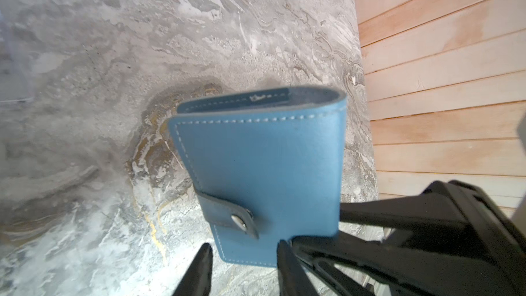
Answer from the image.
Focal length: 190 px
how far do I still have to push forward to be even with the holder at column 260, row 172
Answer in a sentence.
Along the tool axis, the holder at column 260, row 172 sits beyond the tool tip by 7 mm.
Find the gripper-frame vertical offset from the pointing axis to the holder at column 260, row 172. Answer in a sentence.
The up/down move of the end effector in its own frame that lines it up with the holder at column 260, row 172 is 39 mm up.
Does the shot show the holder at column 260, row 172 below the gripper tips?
No.
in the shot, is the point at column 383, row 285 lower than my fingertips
Yes.
